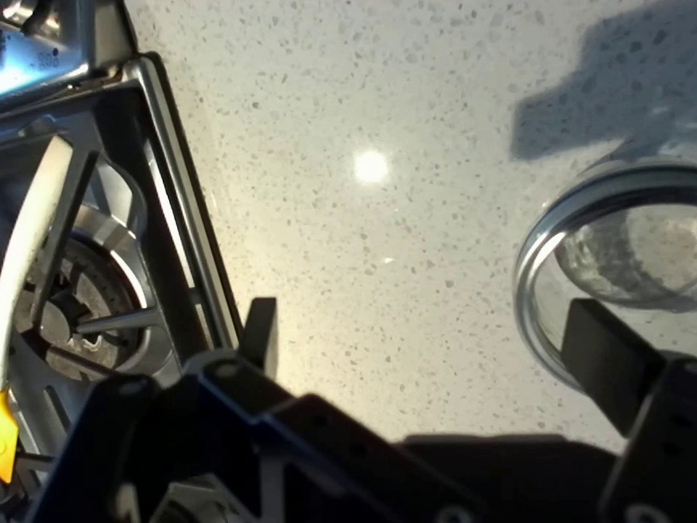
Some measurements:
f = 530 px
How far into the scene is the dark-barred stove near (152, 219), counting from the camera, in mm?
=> 289
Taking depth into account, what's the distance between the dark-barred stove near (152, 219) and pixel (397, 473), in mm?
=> 247
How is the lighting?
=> Bright, with glare and dark shadows.
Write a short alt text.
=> A black gripper reaches over a speckled pale counter beside a gas stove.
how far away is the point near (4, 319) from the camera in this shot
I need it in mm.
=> 347
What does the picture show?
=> Dark gripper jaws are above a speckled light countertop, with a gas stove on the left and a round, shiny-rimmed object on the right.
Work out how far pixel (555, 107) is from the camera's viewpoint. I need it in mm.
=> 230
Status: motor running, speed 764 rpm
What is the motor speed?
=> The motor speed is 764 rpm.
